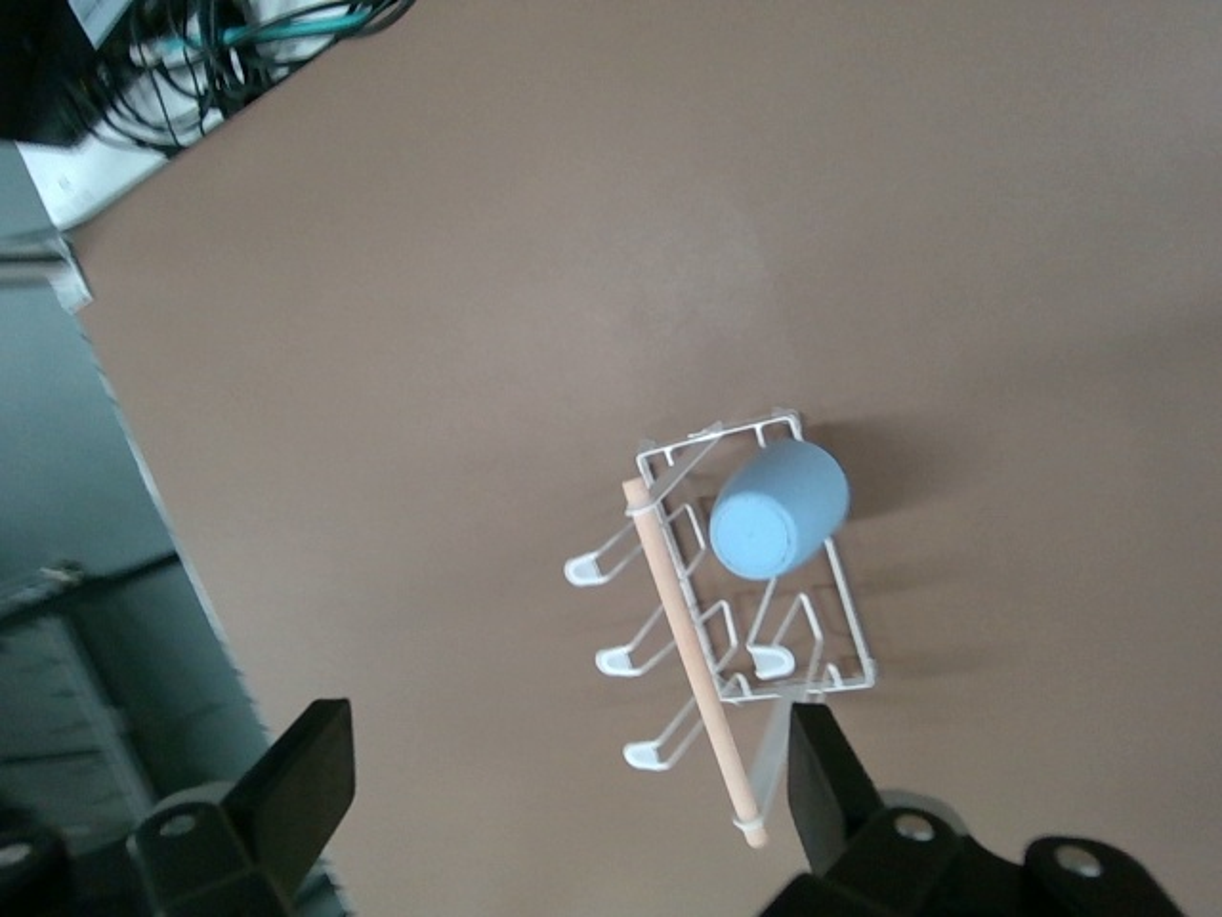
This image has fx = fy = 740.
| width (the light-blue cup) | 69 millimeters. |
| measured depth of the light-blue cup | 415 millimeters. |
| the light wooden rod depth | 447 millimeters. |
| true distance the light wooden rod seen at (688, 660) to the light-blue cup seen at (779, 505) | 111 millimeters. |
